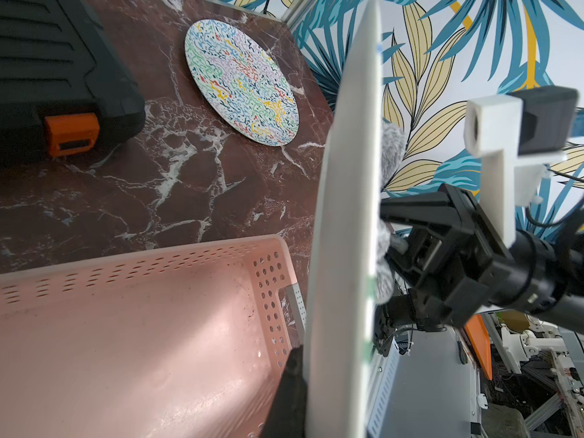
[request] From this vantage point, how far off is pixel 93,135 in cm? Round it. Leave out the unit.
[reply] 26
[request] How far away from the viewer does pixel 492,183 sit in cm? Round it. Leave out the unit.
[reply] 15
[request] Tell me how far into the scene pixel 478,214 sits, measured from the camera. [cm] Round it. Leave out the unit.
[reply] 18
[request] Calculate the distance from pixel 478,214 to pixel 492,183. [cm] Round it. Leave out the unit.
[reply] 3
